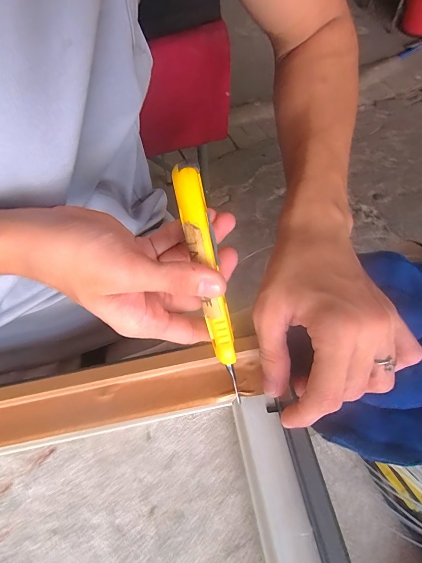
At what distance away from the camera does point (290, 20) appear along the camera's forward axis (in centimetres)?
23.5

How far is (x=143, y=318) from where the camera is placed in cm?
17.6

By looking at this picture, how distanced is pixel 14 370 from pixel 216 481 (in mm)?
205

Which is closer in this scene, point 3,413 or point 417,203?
point 3,413

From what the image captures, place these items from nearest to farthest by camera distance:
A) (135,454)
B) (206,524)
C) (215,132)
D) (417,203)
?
(206,524) → (135,454) → (215,132) → (417,203)

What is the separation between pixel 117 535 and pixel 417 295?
27.0 centimetres

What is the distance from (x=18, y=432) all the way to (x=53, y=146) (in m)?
0.194

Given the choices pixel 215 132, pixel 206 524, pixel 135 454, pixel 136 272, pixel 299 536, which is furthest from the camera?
pixel 215 132

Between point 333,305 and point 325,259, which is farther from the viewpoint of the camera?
point 325,259

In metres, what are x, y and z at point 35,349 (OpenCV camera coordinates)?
(-0.164, 0.063, 0.286)

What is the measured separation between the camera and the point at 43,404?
0.228 m

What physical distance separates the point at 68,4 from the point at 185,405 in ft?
0.767

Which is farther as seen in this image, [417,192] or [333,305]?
[417,192]

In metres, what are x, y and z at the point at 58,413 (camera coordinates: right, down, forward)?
(-0.111, 0.096, 0.223)

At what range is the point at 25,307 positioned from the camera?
25.7cm

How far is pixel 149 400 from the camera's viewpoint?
22.2 cm

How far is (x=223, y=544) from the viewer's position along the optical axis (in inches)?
7.69

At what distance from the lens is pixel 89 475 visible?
21.8 cm

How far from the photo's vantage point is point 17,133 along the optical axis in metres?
0.163

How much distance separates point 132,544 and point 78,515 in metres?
0.041

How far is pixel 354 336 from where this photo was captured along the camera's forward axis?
0.160 m

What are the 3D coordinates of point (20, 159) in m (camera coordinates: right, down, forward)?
(-0.107, -0.069, 0.173)

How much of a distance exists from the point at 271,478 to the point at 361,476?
0.064 meters
